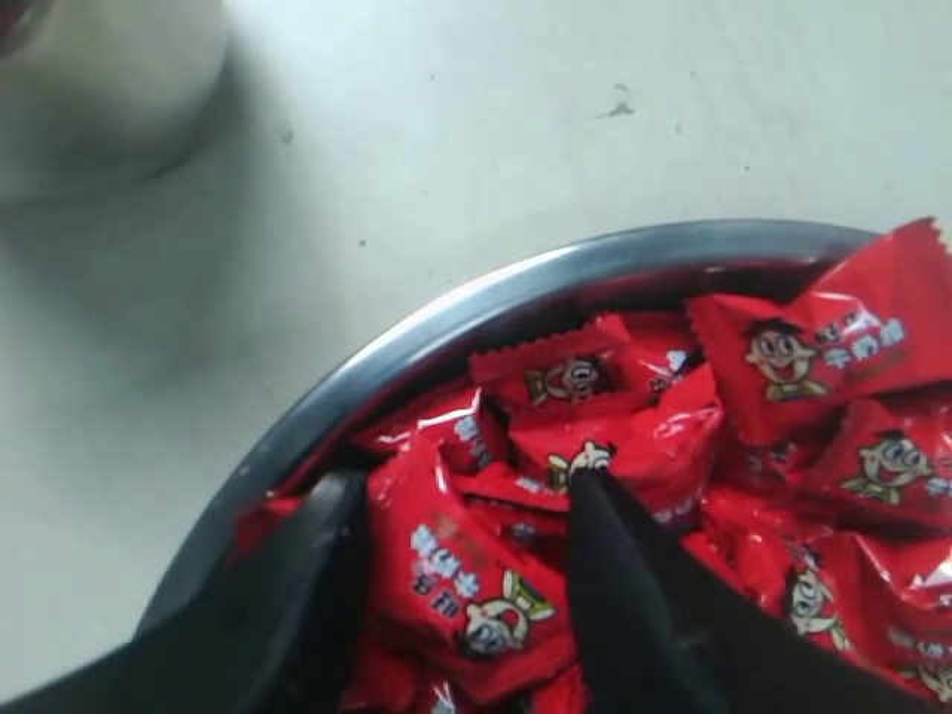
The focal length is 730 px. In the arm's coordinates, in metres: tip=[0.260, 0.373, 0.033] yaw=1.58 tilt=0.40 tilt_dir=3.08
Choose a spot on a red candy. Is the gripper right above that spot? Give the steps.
Red candy: at (481, 609)
Going straight down, the gripper lands at: (470, 519)
Offset right in the image ≈ 0.002 m
Offset up in the image ≈ -0.014 m
Image right, in the arm's axes = (cos(yaw), sin(yaw)) = (cos(1.58), sin(1.58)) = (-0.009, 1.000)
Image up, in the arm's axes = (-sin(yaw), cos(yaw)) = (-1.000, -0.009)
Move = offset right × image right + offset up × image up = 0.002 × (-0.009, 1.000) + (-0.014) × (-1.000, -0.009) = (0.014, 0.002) m
New position = tip + move = (0.260, 0.373) + (0.014, 0.002) = (0.274, 0.375) m
Distance to move = √(0.014² + 0.002²) = 0.014 m
Lined up (within 0.02 m)? 0.014 < 0.02, so yes
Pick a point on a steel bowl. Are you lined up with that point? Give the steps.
Steel bowl: at (643, 268)
Going straight down, the gripper lands at: (470, 519)
Offset right in the image ≈ 0.031 m
Offset up in the image ≈ 0.044 m
Image right, in the arm's axes = (cos(yaw), sin(yaw)) = (cos(1.58), sin(1.58)) = (-0.009, 1.000)
Image up, in the arm's axes = (-sin(yaw), cos(yaw)) = (-1.000, -0.009)
Move = offset right × image right + offset up × image up = 0.031 × (-0.009, 1.000) + 0.044 × (-1.000, -0.009) = (-0.044, 0.031) m
New position = tip + move = (0.260, 0.373) + (-0.044, 0.031) = (0.216, 0.404) m
Distance to move = √((-0.044)² + 0.031²) = 0.054 m
Lined up (within 0.02 m)? 0.054 ≥ 0.02, so no
